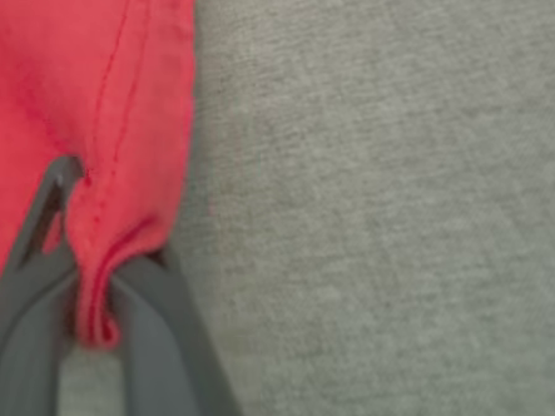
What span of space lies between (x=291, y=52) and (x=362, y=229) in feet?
0.166

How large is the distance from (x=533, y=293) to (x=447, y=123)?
4.0cm

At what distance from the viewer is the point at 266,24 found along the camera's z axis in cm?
16.5

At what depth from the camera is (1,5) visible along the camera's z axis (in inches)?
6.31

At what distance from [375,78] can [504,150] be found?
31mm

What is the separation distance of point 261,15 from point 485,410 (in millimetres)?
104

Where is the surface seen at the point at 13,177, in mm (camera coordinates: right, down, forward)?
(-64, -7, 141)

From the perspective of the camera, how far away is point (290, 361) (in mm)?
129

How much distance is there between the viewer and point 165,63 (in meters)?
0.135

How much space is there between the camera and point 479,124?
14.8 centimetres

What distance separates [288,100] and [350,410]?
70 millimetres

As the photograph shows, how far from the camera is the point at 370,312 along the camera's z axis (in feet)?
0.434

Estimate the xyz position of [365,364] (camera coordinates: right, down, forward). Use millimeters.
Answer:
(15, 29, 129)

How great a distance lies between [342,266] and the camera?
0.447ft

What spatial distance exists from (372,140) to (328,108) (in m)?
0.013

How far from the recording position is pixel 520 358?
128 mm

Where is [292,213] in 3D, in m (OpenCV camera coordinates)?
(0.003, 0.001, 0.141)

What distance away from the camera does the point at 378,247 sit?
13.8cm
